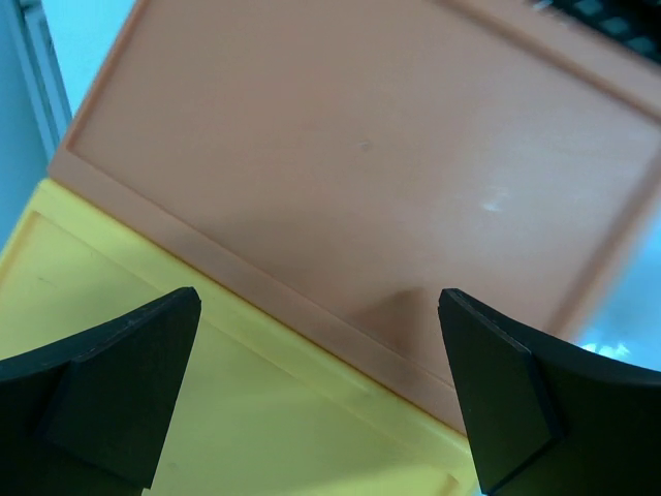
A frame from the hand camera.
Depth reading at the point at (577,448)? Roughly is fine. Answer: 67 mm.
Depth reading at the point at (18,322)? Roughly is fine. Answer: 183 mm.
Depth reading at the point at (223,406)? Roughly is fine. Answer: 176 mm.
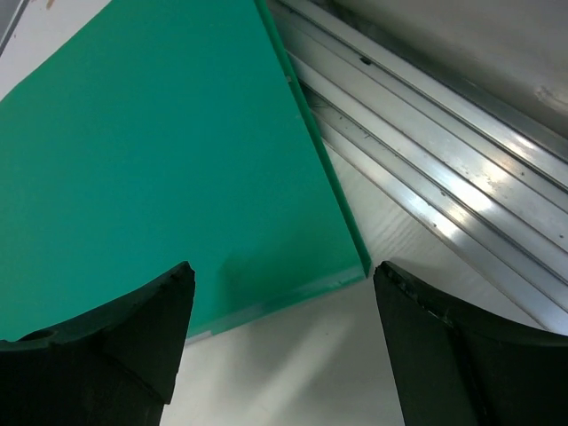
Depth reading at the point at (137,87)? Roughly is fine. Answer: 221 mm.
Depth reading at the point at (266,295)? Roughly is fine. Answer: 172 mm.
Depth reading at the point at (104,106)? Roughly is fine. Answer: 233 mm.
